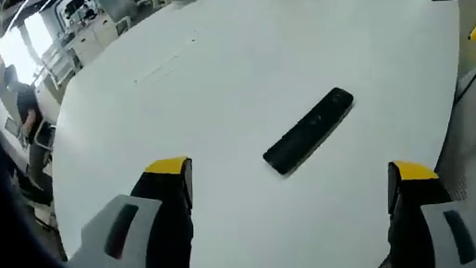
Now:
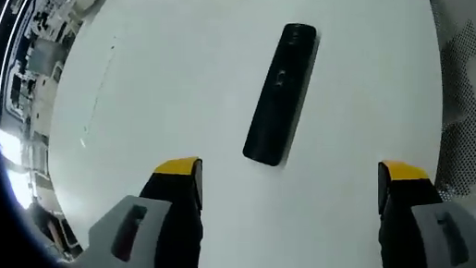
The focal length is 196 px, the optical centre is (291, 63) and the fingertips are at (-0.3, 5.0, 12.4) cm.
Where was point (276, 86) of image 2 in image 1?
[311, 123]
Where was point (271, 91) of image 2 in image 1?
[305, 125]
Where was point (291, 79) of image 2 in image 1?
[323, 124]
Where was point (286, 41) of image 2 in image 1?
[330, 97]
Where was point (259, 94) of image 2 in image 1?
[295, 123]
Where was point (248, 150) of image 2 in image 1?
[269, 155]
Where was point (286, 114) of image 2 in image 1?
[309, 143]
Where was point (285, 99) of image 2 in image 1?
[312, 133]
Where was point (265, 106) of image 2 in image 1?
[297, 131]
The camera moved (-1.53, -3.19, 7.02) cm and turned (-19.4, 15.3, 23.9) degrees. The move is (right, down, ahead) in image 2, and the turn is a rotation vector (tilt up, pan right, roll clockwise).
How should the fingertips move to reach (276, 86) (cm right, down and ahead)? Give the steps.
Same point in image 1: (311, 123)
Lens distortion: too large to triangulate
Depth by eye ≈ 19.4 cm
Right of the camera = (x − centre x) × depth / focal length = (276 − 291) × 19.4 / 196 = -1.5 cm
Down from the camera = (y − centre y) × depth / focal length = (86 − 63) × 19.4 / 196 = 2.3 cm
Offset = (right, down, depth) − fingertips = (-1.5, 2.3, 19.4) − (-0.3, 5.0, 12.4) = (-1.2, -2.7, 7.0) cm
Between the fingers? no
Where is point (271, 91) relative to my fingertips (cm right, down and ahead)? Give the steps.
Same point in image 1: (305, 125)
Lens distortion: small
With the camera's turn undone = (305, 125) rotated by (19.4, -15.3, -23.9) degrees = (263, 59)
Shift in y = 59 − 91 = -32 px
Pixels from centre = 59 − 63 = -4 px
Depth = (focal length × move down − pixels from centre × move ahead) / shift = (196 × (-3.19) − (-4) × 7.02) / (-32) = (-625.24 − (-28.08)) / (-32) = -597.16 / (-32) = 18.7 cm
Right of the camera = (x − centre x) × depth / focal length = (271 − 291) × 18.7 / 196 = -1.9 cm
Down from the camera = (y − centre y) × depth / focal length = (91 − 63) × 18.7 / 196 = 2.7 cm
Offset = (right, down, depth) − fingertips = (-1.9, 2.7, 18.7) − (-0.3, 5.0, 12.4) = (-1.6, -2.3, 6.3) cm
Between the fingers? no
